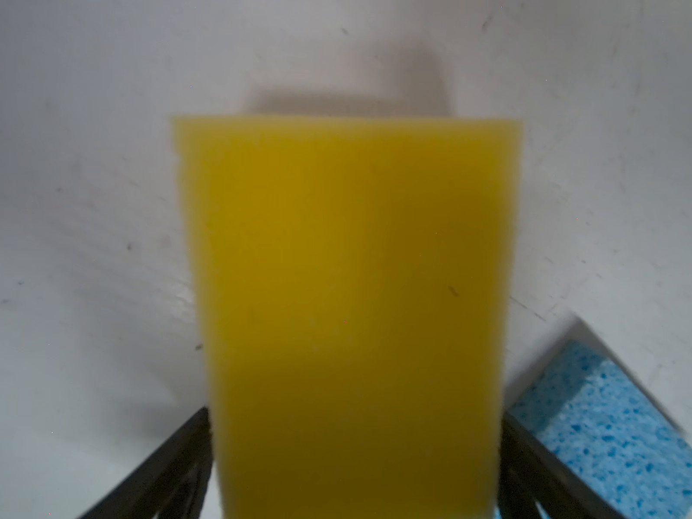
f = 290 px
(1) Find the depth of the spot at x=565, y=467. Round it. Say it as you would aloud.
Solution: Seven centimetres.
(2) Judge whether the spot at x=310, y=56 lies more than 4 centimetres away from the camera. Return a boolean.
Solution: True
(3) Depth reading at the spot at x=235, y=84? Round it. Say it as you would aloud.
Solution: Eight centimetres.
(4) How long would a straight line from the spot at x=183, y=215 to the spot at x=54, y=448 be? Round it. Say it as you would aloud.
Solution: Eight centimetres.
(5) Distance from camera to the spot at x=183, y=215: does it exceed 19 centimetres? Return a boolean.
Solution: False
